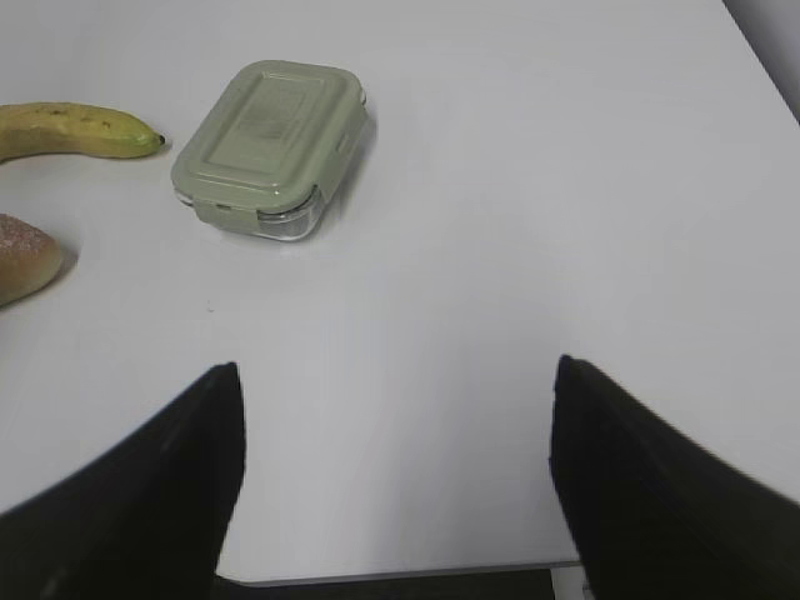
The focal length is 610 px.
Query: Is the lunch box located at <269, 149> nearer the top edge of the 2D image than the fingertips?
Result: yes
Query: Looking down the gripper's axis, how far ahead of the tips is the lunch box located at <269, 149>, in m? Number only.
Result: 0.307
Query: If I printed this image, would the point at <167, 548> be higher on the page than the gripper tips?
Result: no
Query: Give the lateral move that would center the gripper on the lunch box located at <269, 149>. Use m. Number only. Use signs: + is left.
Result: +0.079
